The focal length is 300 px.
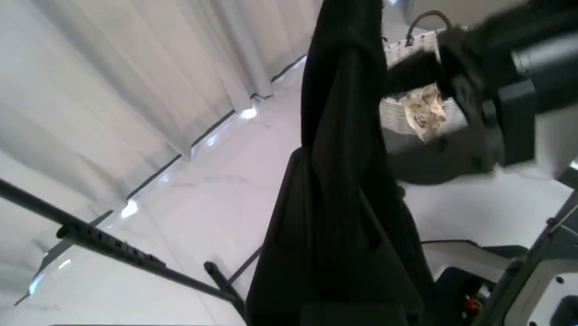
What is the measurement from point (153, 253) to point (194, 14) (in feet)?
3.35

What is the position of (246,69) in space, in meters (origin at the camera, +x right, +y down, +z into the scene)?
(-0.211, -0.467, 1.504)

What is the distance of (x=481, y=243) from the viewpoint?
100.5cm

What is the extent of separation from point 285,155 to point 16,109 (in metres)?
1.01

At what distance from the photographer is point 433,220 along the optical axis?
3.567ft

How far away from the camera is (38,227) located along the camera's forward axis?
1.29 metres

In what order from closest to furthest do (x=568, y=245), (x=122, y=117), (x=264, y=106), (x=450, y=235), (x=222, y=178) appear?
(x=568, y=245)
(x=450, y=235)
(x=122, y=117)
(x=222, y=178)
(x=264, y=106)

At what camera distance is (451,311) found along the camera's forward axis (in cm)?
71.0

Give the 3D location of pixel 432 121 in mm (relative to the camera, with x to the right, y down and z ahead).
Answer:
(378, -109, 782)

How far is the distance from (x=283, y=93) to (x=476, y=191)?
103.4cm

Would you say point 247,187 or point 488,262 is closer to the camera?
point 488,262

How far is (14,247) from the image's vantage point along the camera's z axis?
1.28 metres

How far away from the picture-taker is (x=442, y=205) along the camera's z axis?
1108 millimetres

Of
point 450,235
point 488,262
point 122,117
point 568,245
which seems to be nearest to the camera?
point 568,245

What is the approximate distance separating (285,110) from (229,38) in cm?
44.4

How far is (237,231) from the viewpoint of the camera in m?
1.26

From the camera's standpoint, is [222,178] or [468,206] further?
[222,178]

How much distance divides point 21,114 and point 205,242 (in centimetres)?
79.8

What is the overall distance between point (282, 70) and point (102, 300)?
4.628 feet

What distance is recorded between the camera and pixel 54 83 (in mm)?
1041

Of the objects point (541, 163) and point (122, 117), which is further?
point (122, 117)

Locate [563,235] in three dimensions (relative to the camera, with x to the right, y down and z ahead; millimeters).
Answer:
(332, 87, 357)

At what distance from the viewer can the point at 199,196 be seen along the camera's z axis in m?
1.41
